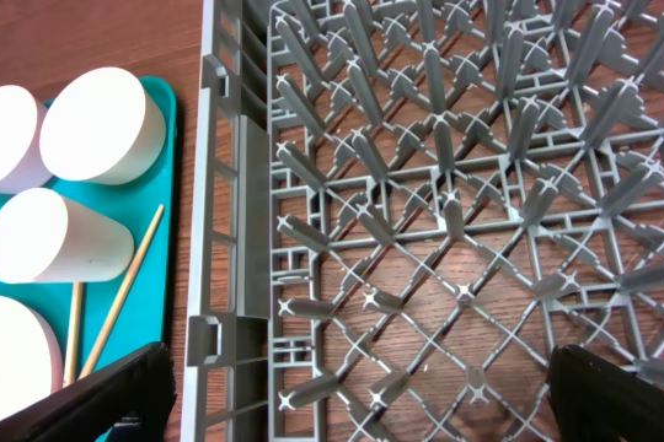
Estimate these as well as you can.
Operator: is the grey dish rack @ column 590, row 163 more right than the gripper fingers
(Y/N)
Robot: Y
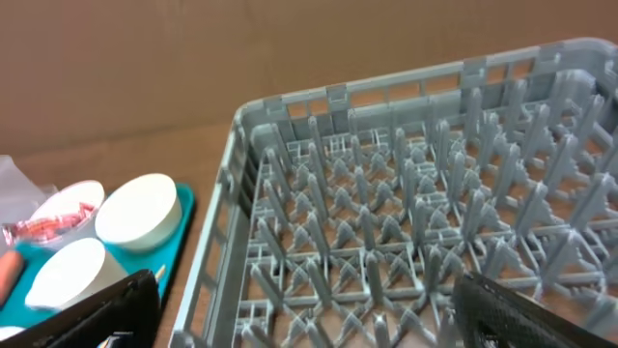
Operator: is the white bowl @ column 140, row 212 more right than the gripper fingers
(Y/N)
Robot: N
